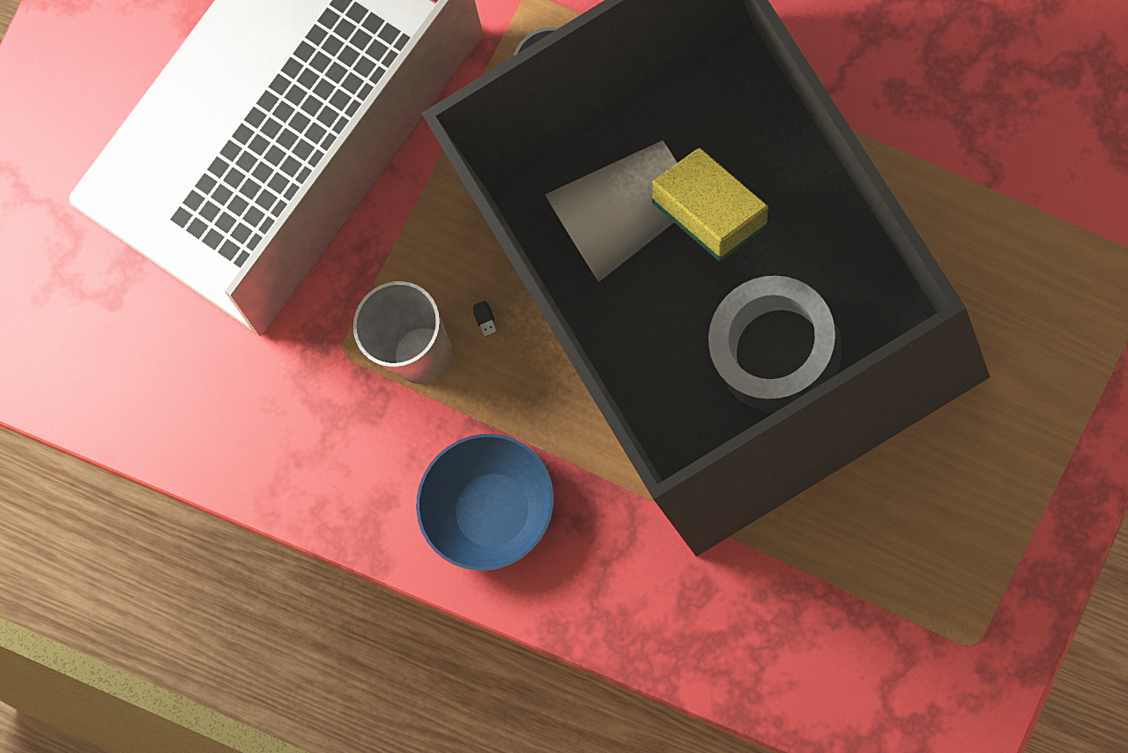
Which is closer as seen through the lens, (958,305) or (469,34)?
(958,305)

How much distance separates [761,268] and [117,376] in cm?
59.7

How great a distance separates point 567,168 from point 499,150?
0.288ft

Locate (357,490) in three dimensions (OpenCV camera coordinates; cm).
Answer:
(-18.4, 10.2, 353.9)

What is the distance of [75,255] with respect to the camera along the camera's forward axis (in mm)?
3651

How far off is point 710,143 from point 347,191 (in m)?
0.328

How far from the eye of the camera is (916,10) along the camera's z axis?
139.97 inches

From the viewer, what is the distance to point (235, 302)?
3410 mm

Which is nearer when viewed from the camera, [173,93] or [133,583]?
[173,93]

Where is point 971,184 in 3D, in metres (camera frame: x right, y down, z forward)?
(0.360, -0.169, 3.502)

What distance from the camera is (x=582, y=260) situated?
3550 mm

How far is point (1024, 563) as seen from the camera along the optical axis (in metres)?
3.406

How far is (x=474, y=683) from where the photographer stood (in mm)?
4294

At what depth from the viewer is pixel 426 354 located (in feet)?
11.340

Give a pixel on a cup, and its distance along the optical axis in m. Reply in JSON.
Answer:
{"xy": [403, 332], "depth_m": 3.557}

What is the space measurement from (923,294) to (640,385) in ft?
0.861

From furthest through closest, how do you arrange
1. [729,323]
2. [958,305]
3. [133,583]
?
[133,583] > [729,323] > [958,305]

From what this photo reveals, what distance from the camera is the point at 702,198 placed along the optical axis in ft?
11.231
